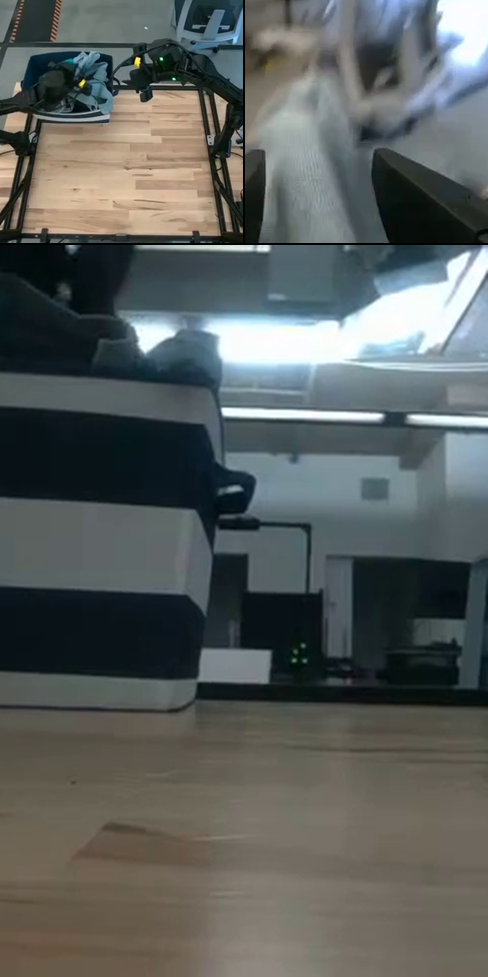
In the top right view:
camera range to the point at (441, 236) ... 0.072m
depth reading for the point at (428, 187) ... 0.081m
the point at (420, 216) camera distance ... 0.079m
measured depth of the point at (487, 230) ... 0.065m
